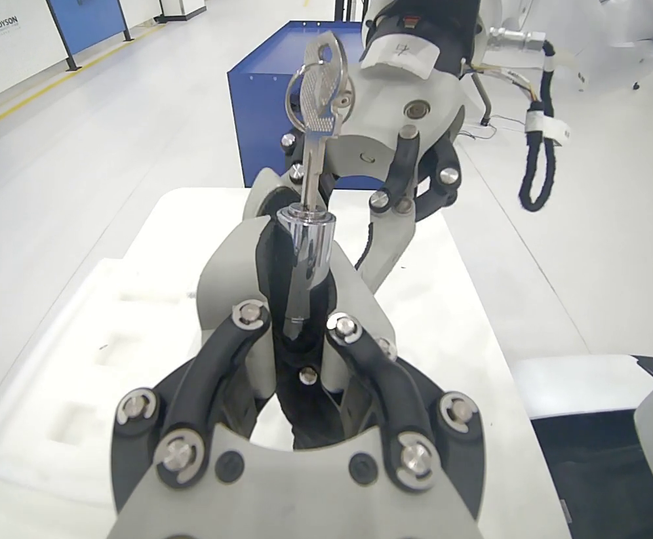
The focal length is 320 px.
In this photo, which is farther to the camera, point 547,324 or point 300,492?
point 547,324

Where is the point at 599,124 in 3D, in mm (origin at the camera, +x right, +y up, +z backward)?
(2244, 1182, -2539)

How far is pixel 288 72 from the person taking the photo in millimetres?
617

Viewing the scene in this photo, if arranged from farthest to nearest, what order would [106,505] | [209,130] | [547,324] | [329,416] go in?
1. [209,130]
2. [547,324]
3. [106,505]
4. [329,416]

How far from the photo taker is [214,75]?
117.04 inches

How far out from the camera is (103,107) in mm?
2444

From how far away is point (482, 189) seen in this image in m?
1.85

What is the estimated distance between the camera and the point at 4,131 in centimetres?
215.7

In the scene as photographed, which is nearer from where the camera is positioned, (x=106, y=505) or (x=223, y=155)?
(x=106, y=505)

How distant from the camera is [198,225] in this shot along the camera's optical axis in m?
0.60

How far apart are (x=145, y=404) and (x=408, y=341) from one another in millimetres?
417

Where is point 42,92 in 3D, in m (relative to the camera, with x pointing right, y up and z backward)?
(-2.892, 1.793, -2.699)

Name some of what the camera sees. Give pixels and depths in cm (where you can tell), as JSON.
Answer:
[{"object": "silver key", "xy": [318, 90]}, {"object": "lock", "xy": [307, 244], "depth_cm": 10.4}]

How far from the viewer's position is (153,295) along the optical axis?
0.44m

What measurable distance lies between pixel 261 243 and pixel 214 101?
2956mm

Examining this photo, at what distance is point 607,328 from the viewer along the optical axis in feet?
4.12

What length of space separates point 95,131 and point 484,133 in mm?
2974

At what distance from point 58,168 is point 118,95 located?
1.29 meters
